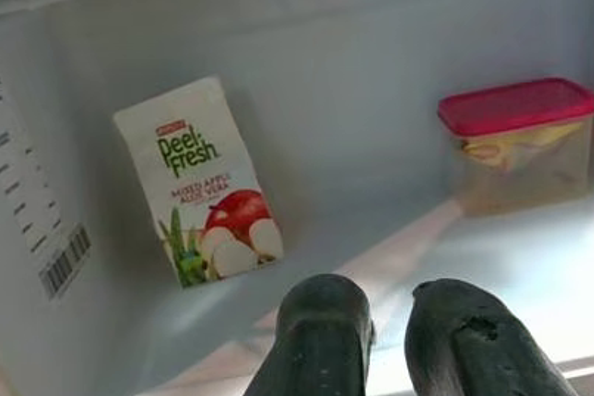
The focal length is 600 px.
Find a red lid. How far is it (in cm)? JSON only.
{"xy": [504, 108], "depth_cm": 40.7}
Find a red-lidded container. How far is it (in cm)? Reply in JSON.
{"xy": [521, 136], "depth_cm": 39.0}
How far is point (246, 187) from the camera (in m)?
0.391
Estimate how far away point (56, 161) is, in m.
0.356
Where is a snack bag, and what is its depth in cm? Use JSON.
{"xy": [215, 225], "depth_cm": 38.7}
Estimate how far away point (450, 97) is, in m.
0.433
